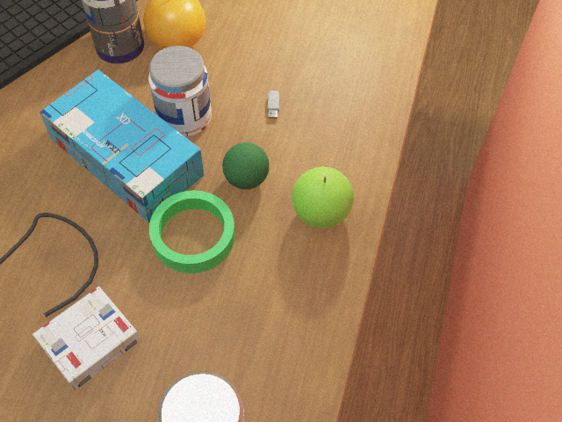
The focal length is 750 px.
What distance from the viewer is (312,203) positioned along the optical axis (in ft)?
2.78

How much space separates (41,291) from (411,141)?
3.618ft

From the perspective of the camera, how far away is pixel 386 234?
1.63m

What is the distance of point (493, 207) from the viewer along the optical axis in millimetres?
1214

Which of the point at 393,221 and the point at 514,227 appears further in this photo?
the point at 393,221

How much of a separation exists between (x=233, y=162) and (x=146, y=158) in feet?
0.33

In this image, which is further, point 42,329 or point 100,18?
point 100,18

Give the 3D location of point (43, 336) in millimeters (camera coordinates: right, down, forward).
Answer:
(-251, 132, 793)

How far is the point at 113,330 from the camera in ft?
2.62

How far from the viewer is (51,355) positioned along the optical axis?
2.566 feet

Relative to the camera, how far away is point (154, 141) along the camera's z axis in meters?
0.89

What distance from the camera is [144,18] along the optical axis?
100.1 centimetres

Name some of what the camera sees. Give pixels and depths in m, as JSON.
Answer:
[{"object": "box", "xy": [123, 143], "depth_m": 0.888}]

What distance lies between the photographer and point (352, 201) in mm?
867

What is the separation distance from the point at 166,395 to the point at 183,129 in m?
0.34

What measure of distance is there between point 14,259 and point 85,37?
1.158 ft

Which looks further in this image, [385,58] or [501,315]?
[385,58]

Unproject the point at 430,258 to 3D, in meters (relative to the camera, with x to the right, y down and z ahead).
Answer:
(0.318, 0.102, 1.596)
